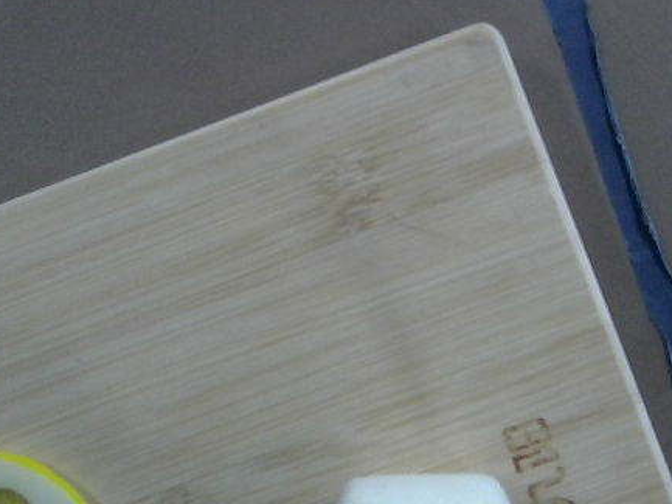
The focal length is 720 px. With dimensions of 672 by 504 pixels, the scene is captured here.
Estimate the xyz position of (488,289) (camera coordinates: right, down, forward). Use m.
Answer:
(0.033, 0.008, 0.156)

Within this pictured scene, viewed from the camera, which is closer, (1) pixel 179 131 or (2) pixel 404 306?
(2) pixel 404 306

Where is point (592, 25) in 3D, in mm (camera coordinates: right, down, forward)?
(61, -54, 170)

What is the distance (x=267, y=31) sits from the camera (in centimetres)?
17.7

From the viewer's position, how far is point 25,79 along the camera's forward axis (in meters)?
0.182

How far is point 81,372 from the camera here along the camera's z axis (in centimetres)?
16.5

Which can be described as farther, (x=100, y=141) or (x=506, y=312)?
(x=100, y=141)

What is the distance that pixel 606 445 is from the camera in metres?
0.153

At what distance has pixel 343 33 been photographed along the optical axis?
0.576 ft

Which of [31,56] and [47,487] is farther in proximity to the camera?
[31,56]

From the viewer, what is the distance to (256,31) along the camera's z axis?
178mm

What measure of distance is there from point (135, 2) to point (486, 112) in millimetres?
90

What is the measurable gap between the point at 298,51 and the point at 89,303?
0.077m

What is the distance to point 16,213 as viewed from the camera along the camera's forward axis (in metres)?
0.168

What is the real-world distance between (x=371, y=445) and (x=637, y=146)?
94mm

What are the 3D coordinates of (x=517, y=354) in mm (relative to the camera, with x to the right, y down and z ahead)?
(40, 22, 155)

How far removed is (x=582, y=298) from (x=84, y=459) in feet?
0.380

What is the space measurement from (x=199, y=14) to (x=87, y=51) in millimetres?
29

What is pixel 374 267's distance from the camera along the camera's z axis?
15.9cm

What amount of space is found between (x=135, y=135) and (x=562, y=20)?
0.350ft

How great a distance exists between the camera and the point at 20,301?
167 mm
